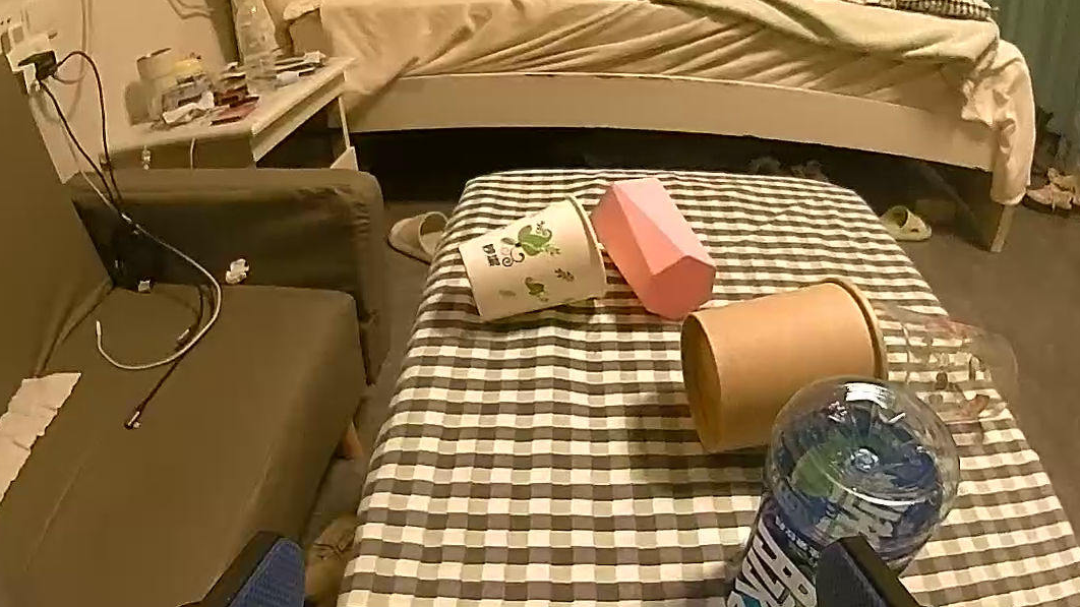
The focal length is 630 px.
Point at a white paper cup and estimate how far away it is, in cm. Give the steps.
Pixel: (544, 259)
Endpoints: (471, 285), (597, 242)
Size in pixels = √((597 - 471)² + (285 - 242)²) = 133 px
True size ≈ 8.0 cm
Distance = focal length × true size / size in pixels = 630 × 8.0 / 133 = 37.9 cm
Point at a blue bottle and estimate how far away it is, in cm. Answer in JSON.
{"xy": [861, 462], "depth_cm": 18.0}
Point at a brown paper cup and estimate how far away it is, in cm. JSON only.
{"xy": [747, 356], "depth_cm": 28.0}
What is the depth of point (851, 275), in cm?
45.3
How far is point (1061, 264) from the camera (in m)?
1.482
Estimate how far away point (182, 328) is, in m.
0.740
